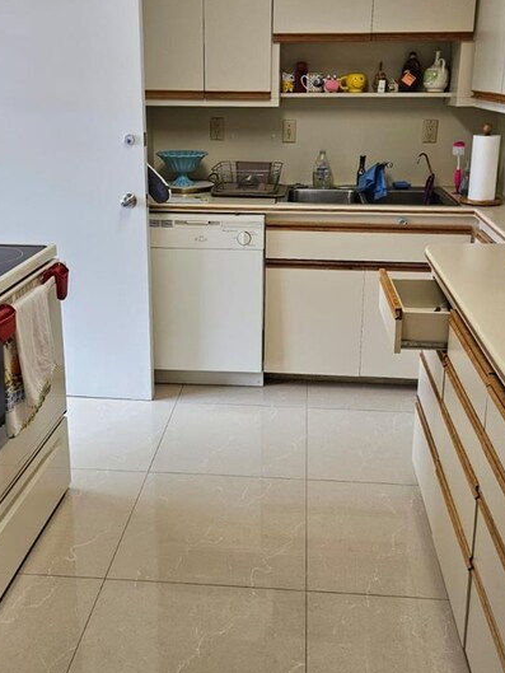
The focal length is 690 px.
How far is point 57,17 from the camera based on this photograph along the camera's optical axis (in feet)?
8.75

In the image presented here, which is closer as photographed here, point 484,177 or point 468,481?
point 468,481

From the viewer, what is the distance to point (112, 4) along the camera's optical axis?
8.66 ft

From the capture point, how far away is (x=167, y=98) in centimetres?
315

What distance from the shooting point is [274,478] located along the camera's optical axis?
2665 mm

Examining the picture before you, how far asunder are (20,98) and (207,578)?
6.62 feet

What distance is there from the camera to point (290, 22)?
3.02m

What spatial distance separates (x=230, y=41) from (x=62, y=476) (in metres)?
2.01

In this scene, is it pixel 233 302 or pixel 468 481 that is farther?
pixel 233 302

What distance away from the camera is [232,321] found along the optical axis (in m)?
3.24

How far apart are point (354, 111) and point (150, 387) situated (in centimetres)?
170

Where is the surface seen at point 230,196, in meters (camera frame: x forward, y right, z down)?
(3.26, -0.10, -0.67)

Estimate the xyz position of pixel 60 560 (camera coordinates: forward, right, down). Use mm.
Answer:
(2231, -603, 694)

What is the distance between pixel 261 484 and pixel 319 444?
38cm

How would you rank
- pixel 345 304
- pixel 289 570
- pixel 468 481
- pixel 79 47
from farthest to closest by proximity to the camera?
pixel 345 304 → pixel 79 47 → pixel 289 570 → pixel 468 481

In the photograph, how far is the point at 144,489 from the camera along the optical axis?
102 inches

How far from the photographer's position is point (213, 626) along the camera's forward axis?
1990mm

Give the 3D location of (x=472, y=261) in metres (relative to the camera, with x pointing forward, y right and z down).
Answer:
(2.21, 0.70, -0.24)

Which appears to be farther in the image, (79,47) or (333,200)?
(333,200)

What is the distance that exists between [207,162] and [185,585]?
216 centimetres

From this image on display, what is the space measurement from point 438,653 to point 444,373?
734 mm

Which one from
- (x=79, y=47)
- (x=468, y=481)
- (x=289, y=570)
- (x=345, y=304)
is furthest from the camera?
(x=345, y=304)

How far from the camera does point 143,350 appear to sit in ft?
10.4
